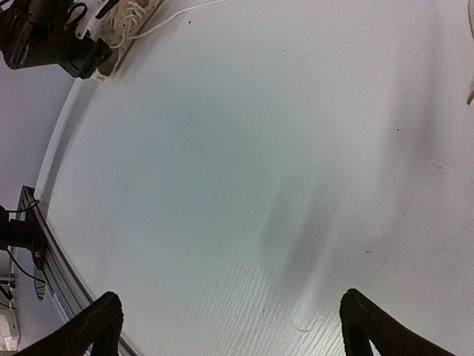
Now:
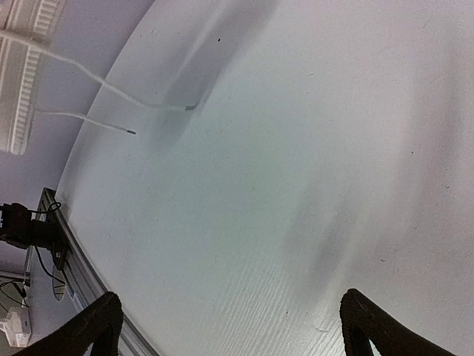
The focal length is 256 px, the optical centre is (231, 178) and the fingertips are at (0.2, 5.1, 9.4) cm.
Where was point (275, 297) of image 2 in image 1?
[251, 293]
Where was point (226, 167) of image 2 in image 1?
[195, 154]
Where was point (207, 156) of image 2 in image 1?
[176, 143]
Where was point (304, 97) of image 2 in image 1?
[277, 75]
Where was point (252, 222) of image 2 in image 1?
[223, 212]
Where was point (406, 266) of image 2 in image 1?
[395, 257]
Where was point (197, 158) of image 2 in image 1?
[165, 146]
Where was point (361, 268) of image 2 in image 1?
[343, 260]
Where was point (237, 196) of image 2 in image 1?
[207, 184]
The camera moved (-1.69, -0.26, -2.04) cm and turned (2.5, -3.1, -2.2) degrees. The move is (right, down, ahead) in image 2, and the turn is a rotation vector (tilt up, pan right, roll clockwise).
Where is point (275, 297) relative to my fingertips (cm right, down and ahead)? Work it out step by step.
Match in image 1: (251, 293)
Lens distortion: too large to triangulate
Depth ≈ 20.7 cm
Right of the camera ≈ 3.9 cm
Down from the camera ≈ 10.4 cm
From the fingertips = (right, down, depth) − fingertips = (3.9, 10.4, 20.7) − (0.2, 5.1, 9.4) = (3.7, 5.3, 11.3) cm
If I closed now, would that point be between the fingertips? no
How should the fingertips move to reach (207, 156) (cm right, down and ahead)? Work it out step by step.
Match in image 1: (176, 143)
Lens distortion: too large to triangulate
Depth ≈ 30.1 cm
Right of the camera = (x − centre x) × depth / focal length = (207 − 231) × 30.1 / 256 = -2.8 cm
Down from the camera = (y − centre y) × depth / focal length = (156 − 178) × 30.1 / 256 = -2.6 cm
From the fingertips = (right, down, depth) − fingertips = (-2.8, -2.6, 30.1) − (0.2, 5.1, 9.4) = (-3.0, -7.7, 20.7) cm
If I closed now, would that point be between the fingertips? no
